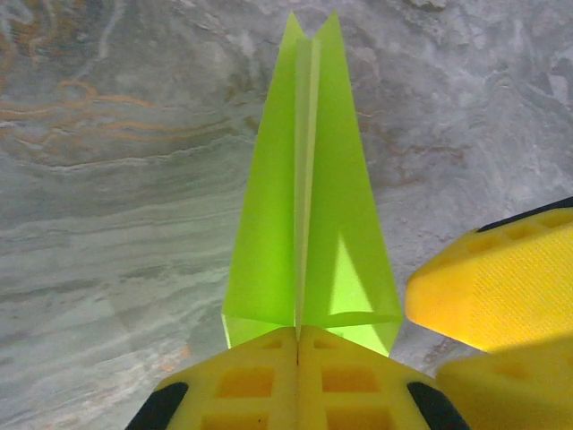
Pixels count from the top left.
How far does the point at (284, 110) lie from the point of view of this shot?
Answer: 10.8 centimeters
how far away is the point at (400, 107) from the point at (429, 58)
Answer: 3.5 centimeters
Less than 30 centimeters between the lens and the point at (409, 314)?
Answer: Yes
